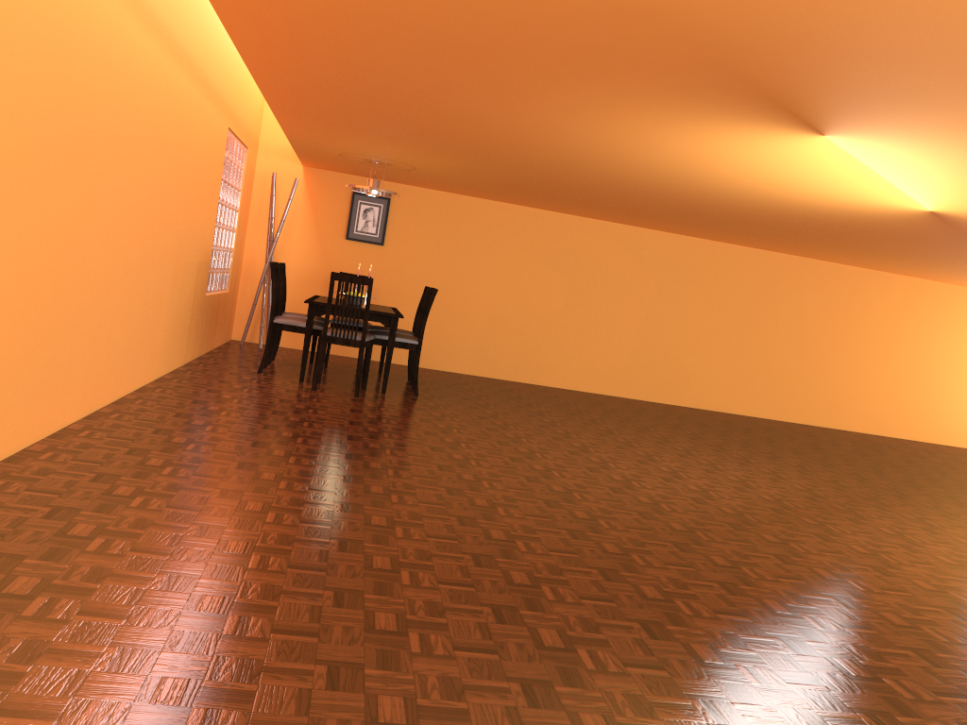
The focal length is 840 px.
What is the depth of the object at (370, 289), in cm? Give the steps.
Edge pixels: (371, 263), (366, 304)
Actual size ≈ 30.3 cm
Size in the image = sqrt((371 - 366)^2 + (304 - 263)^2) = 41 px
Depth = focal length * actual size / size in the image = 840 * 30.3 / 41 = 620.8 cm
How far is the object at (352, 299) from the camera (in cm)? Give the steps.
Edge pixels: (330, 296), (370, 301)
Actual size ≈ 31.4 cm
Size in the image = sqrt((370 - 330)^2 + (301 - 296)^2) = 40 px
Depth = focal length * actual size / size in the image = 840 * 31.4 / 40 = 659.4 cm
